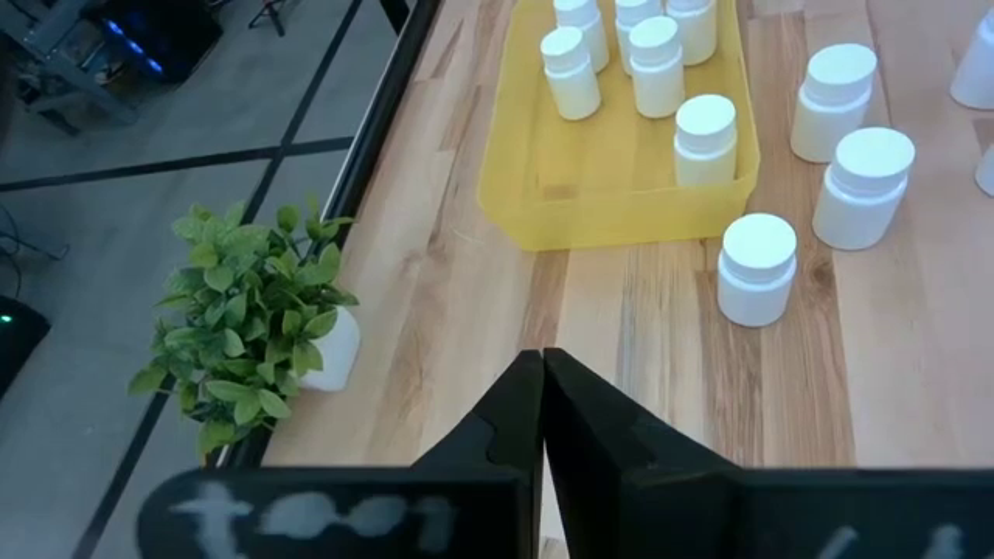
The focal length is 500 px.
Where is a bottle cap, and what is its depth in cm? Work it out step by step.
Pixel: (844, 62)
Edge pixels: (840, 45), (840, 103)
Size in the image = 103 - 45 = 58 px
Actual size ≈ 3.6 cm
Distance = focal length · actual size / size in the image = 500 · 3.6 / 58 = 31.0 cm
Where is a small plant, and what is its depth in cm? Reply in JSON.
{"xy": [253, 300], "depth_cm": 32.2}
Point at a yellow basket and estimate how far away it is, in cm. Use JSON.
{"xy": [578, 180], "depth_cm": 42.4}
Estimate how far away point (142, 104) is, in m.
2.698
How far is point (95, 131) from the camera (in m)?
2.736
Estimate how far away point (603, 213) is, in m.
0.345
